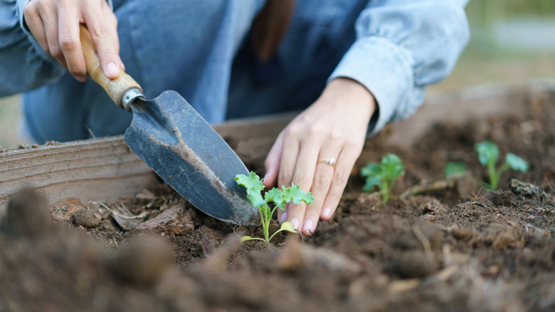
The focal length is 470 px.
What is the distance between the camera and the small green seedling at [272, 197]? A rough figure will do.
~40 cm.
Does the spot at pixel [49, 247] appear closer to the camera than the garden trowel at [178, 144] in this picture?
Yep.
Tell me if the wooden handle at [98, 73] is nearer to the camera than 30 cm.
Nope.
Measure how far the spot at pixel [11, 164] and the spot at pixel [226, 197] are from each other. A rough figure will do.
~20 cm.
